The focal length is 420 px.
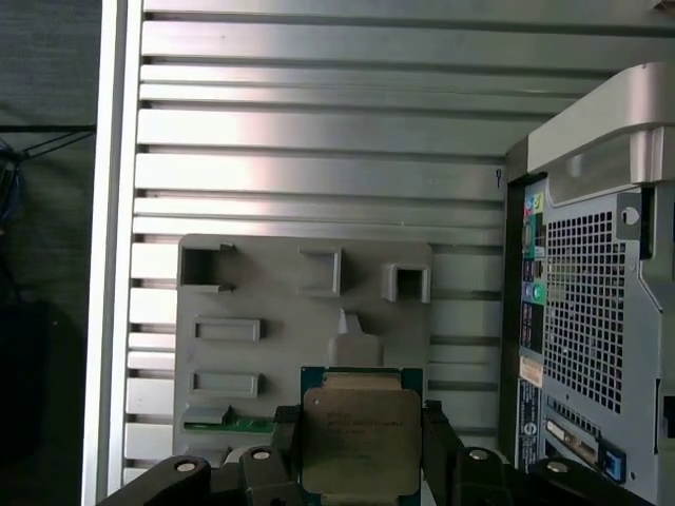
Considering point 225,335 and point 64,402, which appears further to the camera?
point 64,402

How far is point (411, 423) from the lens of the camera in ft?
0.49

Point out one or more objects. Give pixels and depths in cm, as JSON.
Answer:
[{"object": "cpu", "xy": [362, 434], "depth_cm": 15.0}]

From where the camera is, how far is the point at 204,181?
0.37 meters

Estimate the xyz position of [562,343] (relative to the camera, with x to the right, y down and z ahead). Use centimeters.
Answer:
(15.4, 5.8, 28.1)

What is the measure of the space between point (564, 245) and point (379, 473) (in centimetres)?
21.5

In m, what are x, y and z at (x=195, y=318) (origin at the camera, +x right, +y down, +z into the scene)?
(-0.116, 0.051, 0.348)

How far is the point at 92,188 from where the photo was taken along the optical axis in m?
1.24

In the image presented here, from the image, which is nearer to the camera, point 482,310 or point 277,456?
point 277,456

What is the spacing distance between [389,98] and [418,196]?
0.297 feet

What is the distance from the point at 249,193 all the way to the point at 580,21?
332 millimetres

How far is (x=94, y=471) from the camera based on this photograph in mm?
366

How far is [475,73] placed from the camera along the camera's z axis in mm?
369

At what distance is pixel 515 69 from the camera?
369 mm

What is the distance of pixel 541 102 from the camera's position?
0.37 meters

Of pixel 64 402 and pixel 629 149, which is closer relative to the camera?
pixel 629 149

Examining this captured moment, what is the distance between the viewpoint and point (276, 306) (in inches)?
14.18

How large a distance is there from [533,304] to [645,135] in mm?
158
